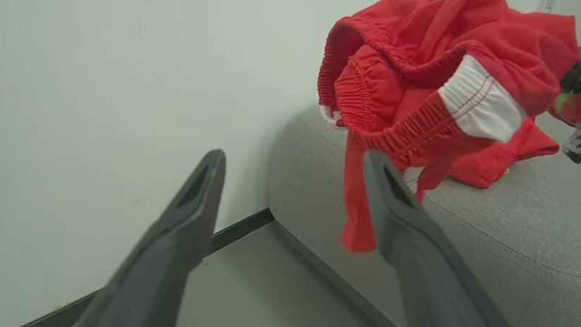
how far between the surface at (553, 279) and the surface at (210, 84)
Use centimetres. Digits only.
54.6
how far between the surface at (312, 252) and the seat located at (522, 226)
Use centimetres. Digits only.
35.3
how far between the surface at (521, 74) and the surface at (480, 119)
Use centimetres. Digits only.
3.0
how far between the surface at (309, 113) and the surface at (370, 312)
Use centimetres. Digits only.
36.9
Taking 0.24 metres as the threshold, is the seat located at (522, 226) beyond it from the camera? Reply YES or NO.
YES
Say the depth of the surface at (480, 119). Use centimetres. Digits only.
16.3
